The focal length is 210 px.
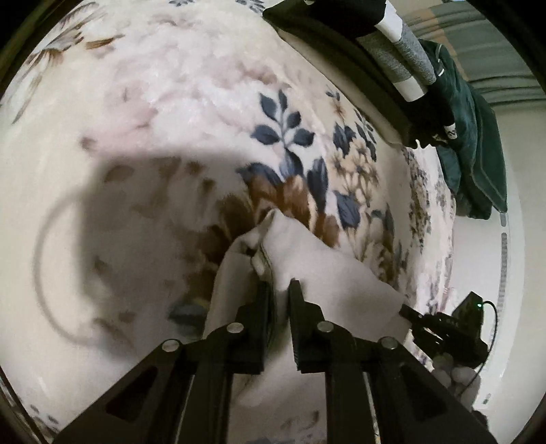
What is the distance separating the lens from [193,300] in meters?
0.123

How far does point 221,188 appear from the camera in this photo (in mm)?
136

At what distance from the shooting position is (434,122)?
0.610 ft

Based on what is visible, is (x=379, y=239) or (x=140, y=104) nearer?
(x=140, y=104)

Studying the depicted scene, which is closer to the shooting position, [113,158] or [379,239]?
[113,158]

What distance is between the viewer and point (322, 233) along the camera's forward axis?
0.190 metres

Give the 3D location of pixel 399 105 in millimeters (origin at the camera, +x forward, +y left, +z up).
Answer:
(197, -163, 163)

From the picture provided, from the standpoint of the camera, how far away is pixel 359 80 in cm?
19.5

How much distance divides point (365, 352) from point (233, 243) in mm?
99

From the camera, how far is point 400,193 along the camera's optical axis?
11.79 inches

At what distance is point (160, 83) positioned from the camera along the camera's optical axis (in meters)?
0.104

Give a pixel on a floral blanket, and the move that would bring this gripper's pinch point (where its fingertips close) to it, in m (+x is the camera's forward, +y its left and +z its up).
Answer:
[171, 102], offset (-0.019, 0.070, 0.123)

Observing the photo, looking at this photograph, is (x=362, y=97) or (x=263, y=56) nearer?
(x=263, y=56)

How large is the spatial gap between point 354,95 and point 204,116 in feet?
0.696

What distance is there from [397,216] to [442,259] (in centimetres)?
42.5

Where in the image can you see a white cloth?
(300,253)

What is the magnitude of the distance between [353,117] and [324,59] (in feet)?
0.288

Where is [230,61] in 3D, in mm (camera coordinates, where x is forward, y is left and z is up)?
(135, 38, 148)

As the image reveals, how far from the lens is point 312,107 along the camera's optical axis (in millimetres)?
191
